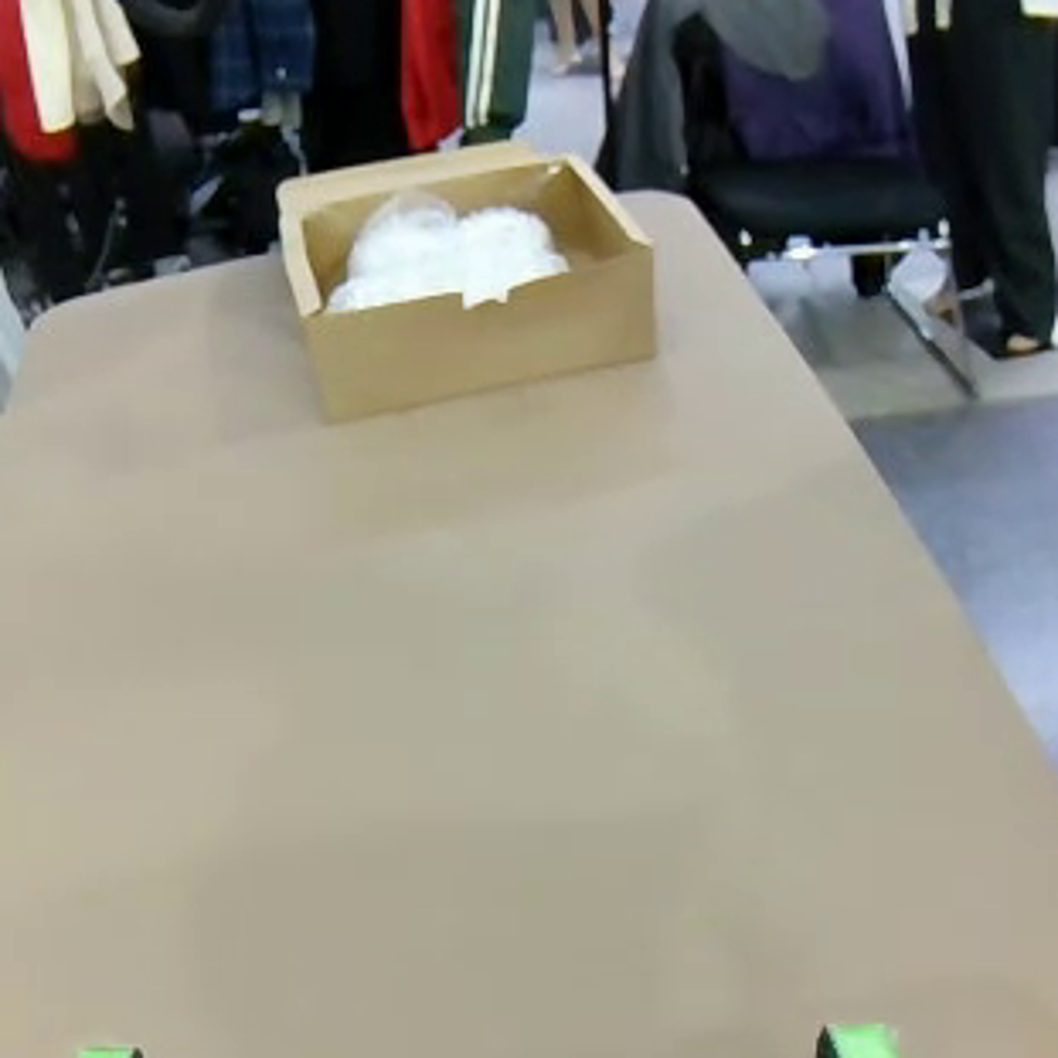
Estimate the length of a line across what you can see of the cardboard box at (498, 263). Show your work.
Real span: about 23.7 cm
Edge pixels: (296, 303), (643, 235)
Span in the image = sqrt((643 - 296)^2 + (303 - 235)^2) = 354 px
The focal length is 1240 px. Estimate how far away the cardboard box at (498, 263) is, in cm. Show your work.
Depth = focal length * real span / span in the image = 1240 * 23.7 / 354 = 83.0 cm
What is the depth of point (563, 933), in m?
0.54
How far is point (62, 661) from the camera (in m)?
0.71
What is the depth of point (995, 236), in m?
2.25
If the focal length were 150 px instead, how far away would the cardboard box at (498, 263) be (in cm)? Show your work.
Depth = focal length * real span / span in the image = 150 * 23.7 / 354 = 10.0 cm
